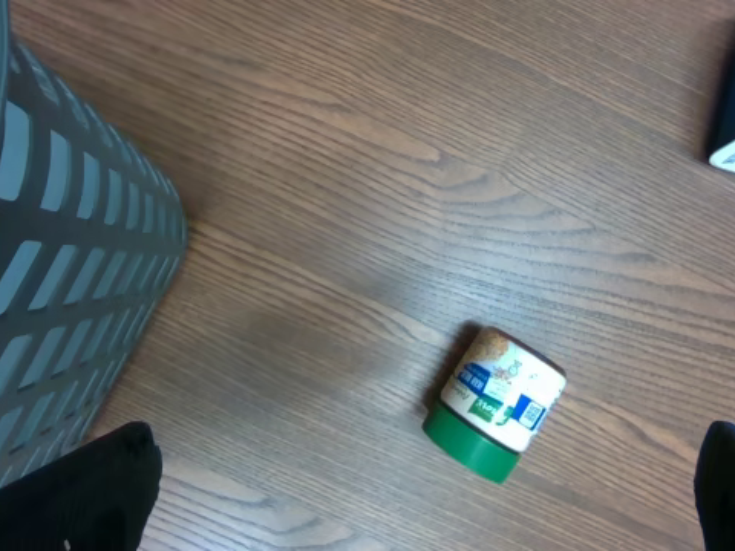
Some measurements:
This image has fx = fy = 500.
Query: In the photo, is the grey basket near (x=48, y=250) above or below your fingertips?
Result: above
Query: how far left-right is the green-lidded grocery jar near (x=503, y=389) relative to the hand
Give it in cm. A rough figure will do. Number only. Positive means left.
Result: -6
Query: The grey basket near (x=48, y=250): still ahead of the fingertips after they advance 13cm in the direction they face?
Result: no
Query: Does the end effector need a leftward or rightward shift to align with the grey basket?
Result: left
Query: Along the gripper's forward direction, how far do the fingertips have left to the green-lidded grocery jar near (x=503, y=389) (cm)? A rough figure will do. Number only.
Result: 18
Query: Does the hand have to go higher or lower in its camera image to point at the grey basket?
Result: up
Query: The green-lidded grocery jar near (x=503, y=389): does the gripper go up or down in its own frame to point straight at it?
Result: down
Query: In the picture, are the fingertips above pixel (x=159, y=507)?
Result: yes
